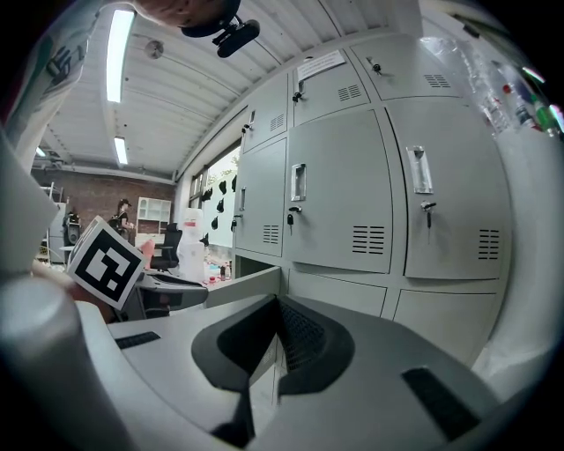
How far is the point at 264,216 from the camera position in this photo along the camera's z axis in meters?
0.47

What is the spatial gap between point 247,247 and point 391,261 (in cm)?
46.8

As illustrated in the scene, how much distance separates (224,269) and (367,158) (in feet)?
5.54

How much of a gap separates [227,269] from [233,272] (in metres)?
1.11

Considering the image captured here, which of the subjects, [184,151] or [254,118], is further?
[184,151]

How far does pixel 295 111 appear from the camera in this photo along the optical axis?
396 mm

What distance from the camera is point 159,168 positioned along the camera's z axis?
3.10 m

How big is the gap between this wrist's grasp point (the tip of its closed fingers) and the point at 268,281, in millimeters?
278

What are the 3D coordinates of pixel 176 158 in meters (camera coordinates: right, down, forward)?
(-2.678, -1.878, 2.750)

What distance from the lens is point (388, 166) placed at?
0.23 meters

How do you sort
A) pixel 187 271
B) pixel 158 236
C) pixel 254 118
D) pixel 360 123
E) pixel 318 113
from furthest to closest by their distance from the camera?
pixel 158 236
pixel 187 271
pixel 254 118
pixel 318 113
pixel 360 123

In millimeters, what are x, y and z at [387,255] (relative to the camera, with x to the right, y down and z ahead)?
(229, 56, 233)

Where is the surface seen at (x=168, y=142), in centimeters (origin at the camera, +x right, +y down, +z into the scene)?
(-236.7, -188.2, 207.4)

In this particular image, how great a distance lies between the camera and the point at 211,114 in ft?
5.31

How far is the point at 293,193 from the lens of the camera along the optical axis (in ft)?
1.17

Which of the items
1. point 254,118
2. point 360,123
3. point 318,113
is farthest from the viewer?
point 254,118

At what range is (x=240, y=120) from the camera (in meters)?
1.54

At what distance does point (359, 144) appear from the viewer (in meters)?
0.27

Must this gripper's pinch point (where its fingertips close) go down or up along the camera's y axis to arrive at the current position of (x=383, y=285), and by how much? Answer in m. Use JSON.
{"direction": "down", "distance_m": 0.069}

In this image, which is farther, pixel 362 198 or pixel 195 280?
pixel 195 280

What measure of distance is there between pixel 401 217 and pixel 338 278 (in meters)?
0.20

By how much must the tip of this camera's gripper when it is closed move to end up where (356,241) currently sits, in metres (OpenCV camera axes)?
(0.180, -0.025, 0.165)

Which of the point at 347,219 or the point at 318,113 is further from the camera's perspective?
the point at 318,113

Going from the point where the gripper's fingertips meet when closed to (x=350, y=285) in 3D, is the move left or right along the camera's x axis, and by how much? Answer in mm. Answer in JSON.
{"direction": "right", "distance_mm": 175}

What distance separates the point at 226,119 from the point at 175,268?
8.677ft

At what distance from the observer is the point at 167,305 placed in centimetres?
12.2

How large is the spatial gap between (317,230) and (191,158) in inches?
138.14
